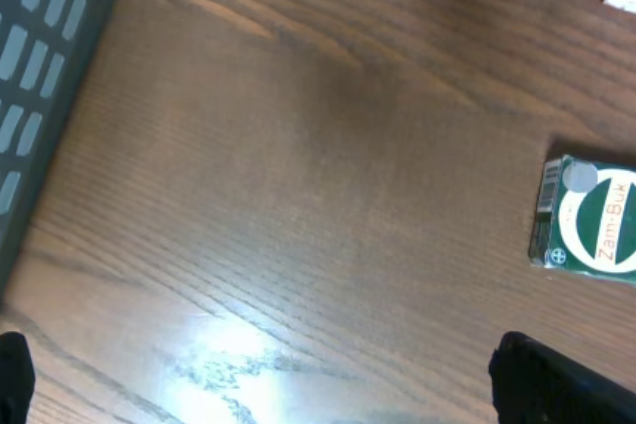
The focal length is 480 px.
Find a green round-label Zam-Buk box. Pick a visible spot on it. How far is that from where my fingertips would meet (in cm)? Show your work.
Where the fingertips would meet: at (251, 362), depth: about 9.5 cm
Green round-label Zam-Buk box: at (608, 205), depth: about 25.7 cm
Ahead = object depth - fingertip depth = 25.7 - 9.5 = 16.2 cm
Right of the fingertips: about 19.2 cm
Down from the fingertips: about -2.7 cm
Distance = sqrt(ahead^2 + right^2 + down^2) = sqrt(16.2^2 + 19.2^2 + (-2.7)^2) = 25.3 cm
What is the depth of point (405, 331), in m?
0.29
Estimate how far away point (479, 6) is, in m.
0.29
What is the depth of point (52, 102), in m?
0.29
